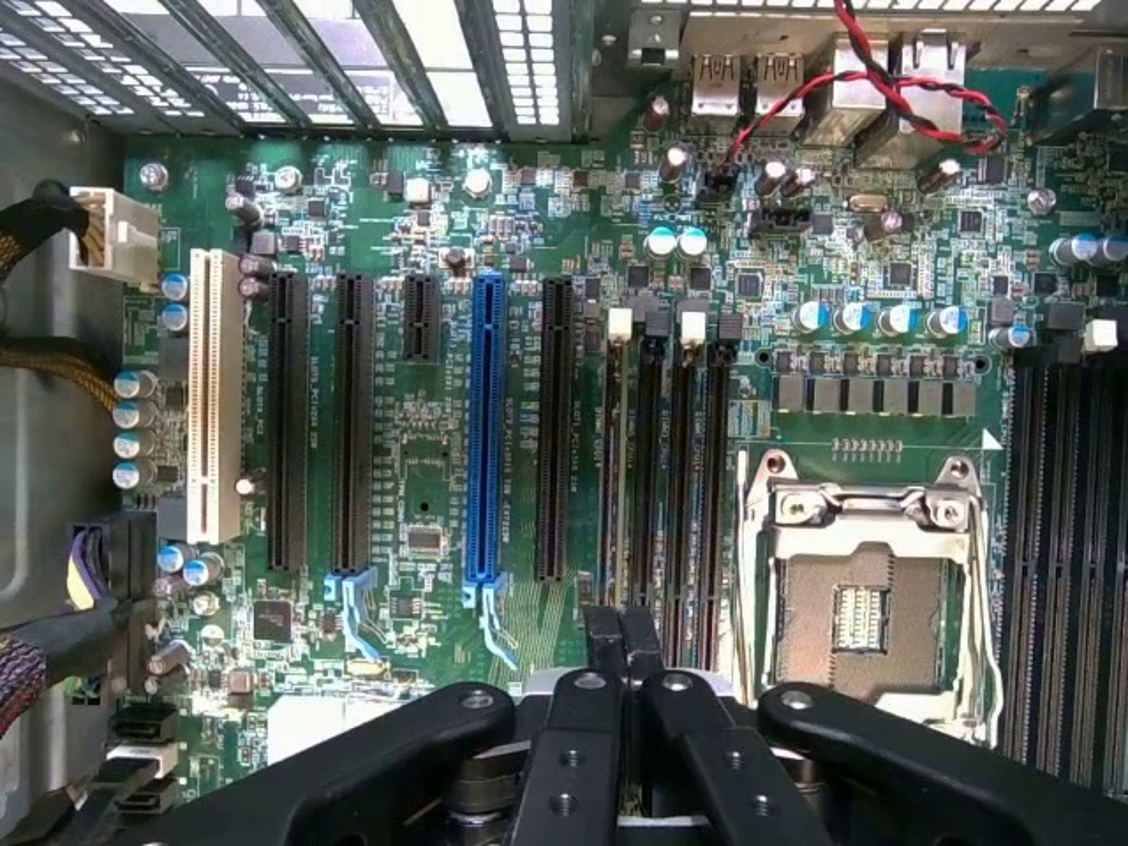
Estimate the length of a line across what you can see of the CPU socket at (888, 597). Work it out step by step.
Real size ≈ 7.7 cm
Opposite edges: (734, 593), (988, 600)
Size in the image = √((988 − 734)² + (600 − 593)²) = 254 px
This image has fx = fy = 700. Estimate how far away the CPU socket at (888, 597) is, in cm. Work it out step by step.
Depth = focal length × real size ÷ size in the image = 700 × 7.7 ÷ 254 = 21.2 cm
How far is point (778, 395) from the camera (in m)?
0.208
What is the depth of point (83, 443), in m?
0.206
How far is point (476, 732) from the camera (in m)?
0.097
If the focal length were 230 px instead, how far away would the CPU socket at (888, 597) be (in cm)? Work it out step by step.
Depth = focal length × real size ÷ size in the image = 230 × 7.7 ÷ 254 = 7.0 cm
